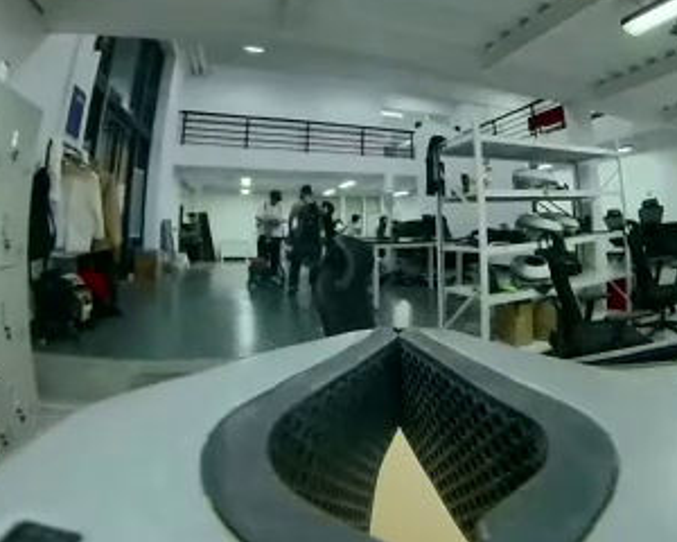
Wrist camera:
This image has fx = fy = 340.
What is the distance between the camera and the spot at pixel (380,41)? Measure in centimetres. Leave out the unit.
226.7
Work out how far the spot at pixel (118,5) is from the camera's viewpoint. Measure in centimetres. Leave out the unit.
177.8
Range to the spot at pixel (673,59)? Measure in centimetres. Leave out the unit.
201.0
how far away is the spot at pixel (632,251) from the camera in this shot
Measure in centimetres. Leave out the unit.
241.9
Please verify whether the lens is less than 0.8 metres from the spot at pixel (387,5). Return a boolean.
False
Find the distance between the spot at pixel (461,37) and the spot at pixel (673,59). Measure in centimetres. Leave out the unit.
241.1
